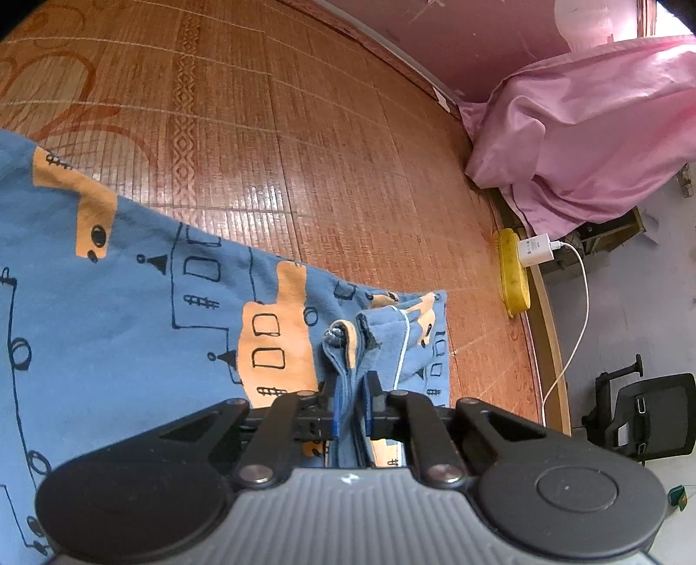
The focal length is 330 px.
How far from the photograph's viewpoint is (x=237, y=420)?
84 millimetres

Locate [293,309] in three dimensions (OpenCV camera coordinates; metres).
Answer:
(-0.030, 0.004, 0.164)

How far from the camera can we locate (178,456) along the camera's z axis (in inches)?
2.45

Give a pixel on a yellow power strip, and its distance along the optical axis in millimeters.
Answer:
(513,278), 475 millimeters

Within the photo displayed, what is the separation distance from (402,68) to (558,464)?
1.759ft

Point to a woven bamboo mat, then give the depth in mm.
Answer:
[326, 130], 233 mm

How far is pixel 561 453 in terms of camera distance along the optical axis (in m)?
0.061

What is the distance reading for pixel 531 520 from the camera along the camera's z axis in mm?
43

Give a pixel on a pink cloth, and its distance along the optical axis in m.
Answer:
(587, 130), 0.440 m

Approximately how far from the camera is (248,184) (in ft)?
0.546

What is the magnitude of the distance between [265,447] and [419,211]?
0.289 meters

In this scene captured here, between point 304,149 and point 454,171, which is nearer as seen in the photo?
point 304,149

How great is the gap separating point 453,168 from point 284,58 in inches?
12.15

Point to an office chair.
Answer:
(644, 417)

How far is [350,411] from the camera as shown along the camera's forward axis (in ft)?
0.474

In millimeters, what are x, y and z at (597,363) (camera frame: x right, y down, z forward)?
(1288, 321, 1333)

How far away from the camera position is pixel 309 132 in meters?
0.217

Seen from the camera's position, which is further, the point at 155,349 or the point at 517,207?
the point at 517,207

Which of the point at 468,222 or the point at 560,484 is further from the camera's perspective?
the point at 468,222

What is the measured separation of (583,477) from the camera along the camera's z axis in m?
0.050

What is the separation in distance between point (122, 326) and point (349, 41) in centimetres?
41.3
